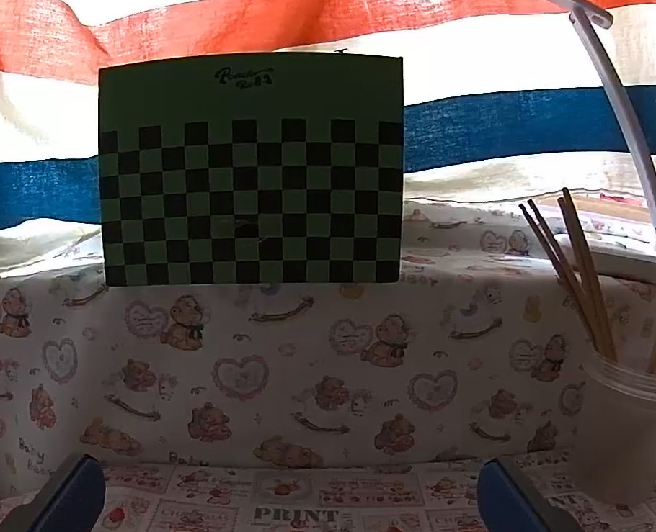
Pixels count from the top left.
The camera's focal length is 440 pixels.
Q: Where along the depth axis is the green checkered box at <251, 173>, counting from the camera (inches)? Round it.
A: The estimated depth of the green checkered box at <251, 173> from the camera is 9 in.
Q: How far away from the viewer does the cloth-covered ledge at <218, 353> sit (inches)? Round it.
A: The estimated depth of the cloth-covered ledge at <218, 353> from the camera is 11 in.
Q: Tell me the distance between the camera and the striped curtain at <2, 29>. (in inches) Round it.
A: The camera sees the striped curtain at <2, 29> at a depth of 9 in.
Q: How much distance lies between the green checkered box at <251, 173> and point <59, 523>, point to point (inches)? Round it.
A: As the crow flies, the green checkered box at <251, 173> to point <59, 523> is 8 in.
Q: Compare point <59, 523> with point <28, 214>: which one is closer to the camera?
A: The nearer to the camera, of point <59, 523> and point <28, 214>, is point <59, 523>.
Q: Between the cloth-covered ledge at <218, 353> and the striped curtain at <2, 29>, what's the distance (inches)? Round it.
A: The vector from the cloth-covered ledge at <218, 353> to the striped curtain at <2, 29> has a length of 12 in.
